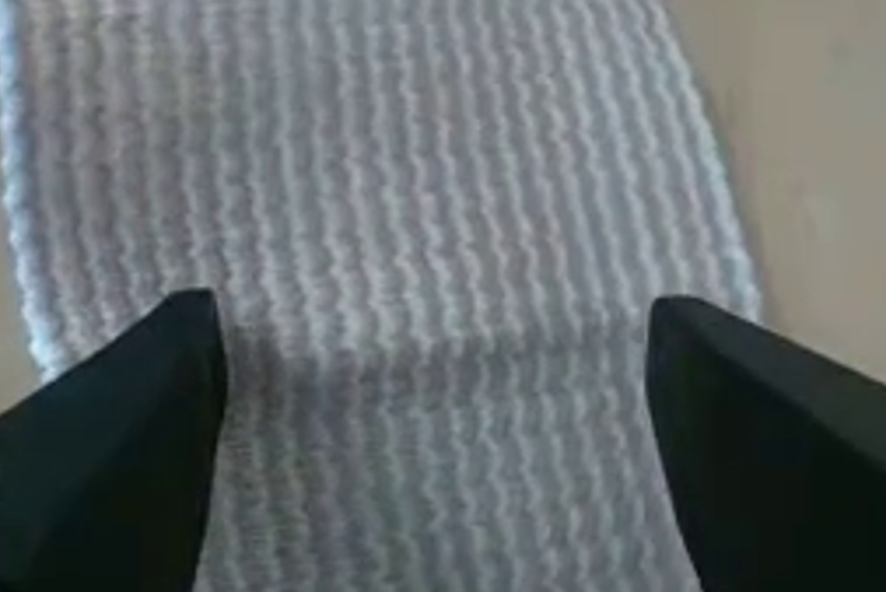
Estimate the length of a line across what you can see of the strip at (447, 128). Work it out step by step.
True size ≈ 6.9 cm
Opposite edges: (6, 185), (694, 97)
Size in pixels = √((694 − 6)² + (185 − 97)²) = 694 px
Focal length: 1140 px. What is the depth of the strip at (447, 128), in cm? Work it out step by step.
Distance from the camera = focal length × true size / size in pixels = 1140 × 6.9 / 694 = 11.3 cm
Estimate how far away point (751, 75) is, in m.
0.12
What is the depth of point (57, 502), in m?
0.07
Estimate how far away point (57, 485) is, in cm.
6.7
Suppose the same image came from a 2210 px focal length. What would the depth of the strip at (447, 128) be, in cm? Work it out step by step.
Distance from the camera = focal length × true size / size in pixels = 2210 × 6.9 / 694 = 22.0 cm
